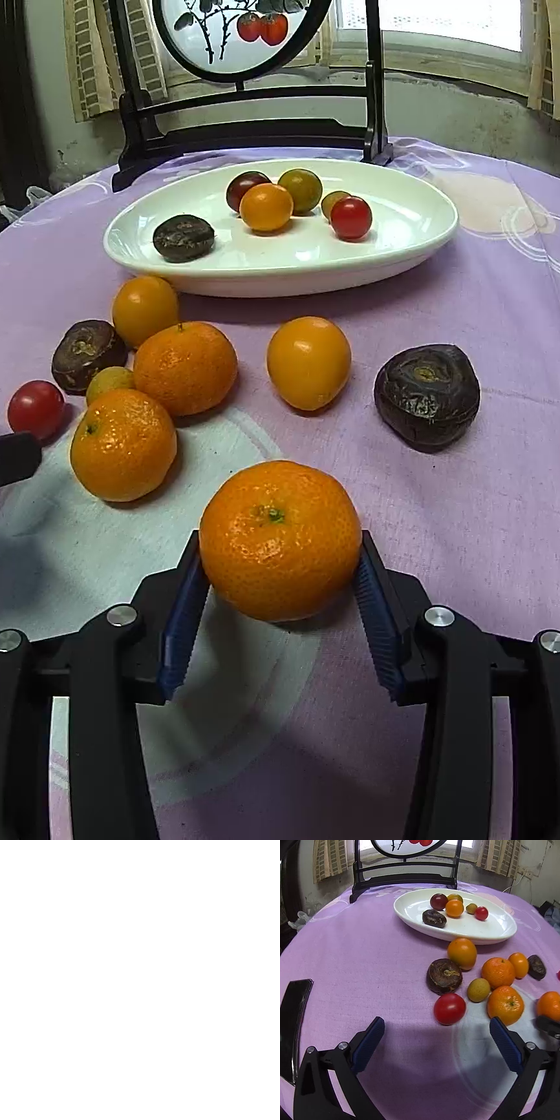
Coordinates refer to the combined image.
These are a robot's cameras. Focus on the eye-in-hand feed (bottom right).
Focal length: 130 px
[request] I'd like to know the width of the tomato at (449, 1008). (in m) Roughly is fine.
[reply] about 0.03 metres
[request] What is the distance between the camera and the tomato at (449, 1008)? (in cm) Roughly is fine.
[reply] about 12 centimetres
